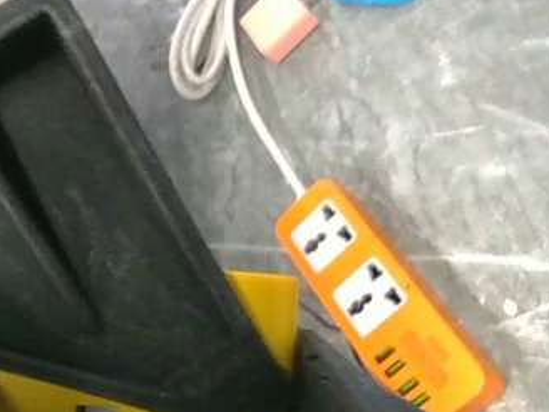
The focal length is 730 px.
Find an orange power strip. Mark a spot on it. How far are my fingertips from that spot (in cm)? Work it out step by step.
Where the fingertips would meet: at (139, 340), depth ≈ 14.9 cm
Orange power strip: at (414, 347), depth ≈ 38.6 cm
Forward = object depth - fingertip depth = 38.6 - 14.9 = 23.7 cm
Right of the fingertips ≈ 13.7 cm
Down from the fingertips ≈ 3.2 cm
Total distance = √(forward² + right² + down²) = √(23.7² + 13.7² + 3.2²) = 27.6 cm
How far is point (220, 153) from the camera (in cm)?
54.9
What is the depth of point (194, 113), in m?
0.57
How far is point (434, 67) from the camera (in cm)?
44.6
